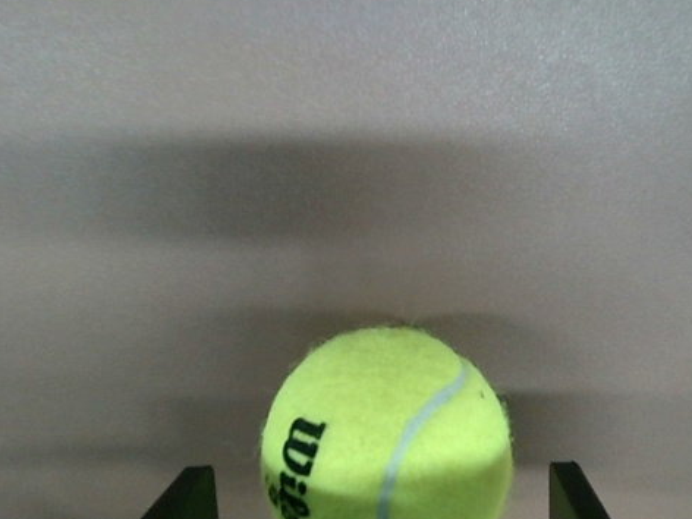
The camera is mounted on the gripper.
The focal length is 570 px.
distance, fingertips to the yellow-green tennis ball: 1.7 inches.
